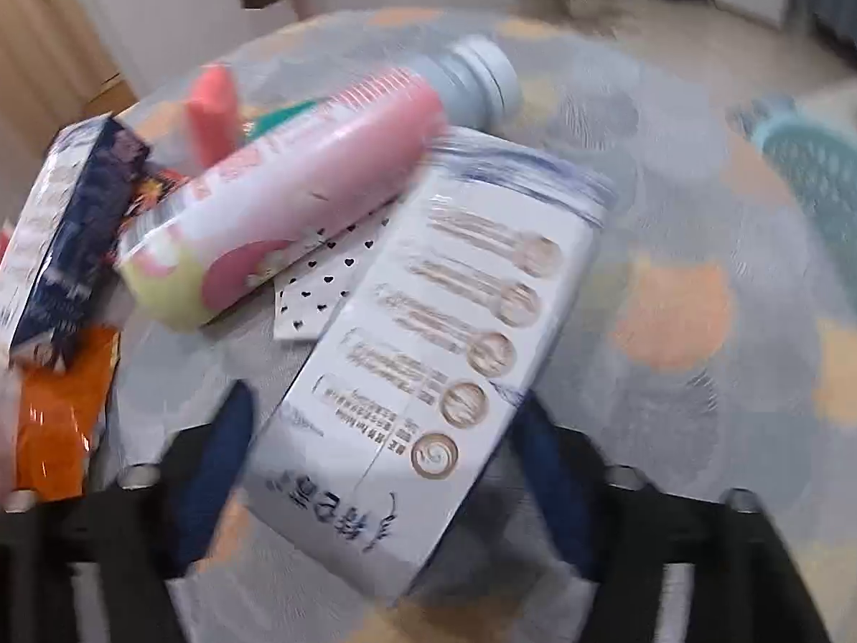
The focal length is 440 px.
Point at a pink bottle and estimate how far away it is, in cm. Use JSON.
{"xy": [276, 198], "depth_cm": 14.4}
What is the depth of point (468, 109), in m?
0.159
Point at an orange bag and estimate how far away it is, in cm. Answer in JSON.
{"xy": [61, 405], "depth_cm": 16.4}
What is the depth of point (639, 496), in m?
0.064
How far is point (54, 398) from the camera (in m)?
0.166
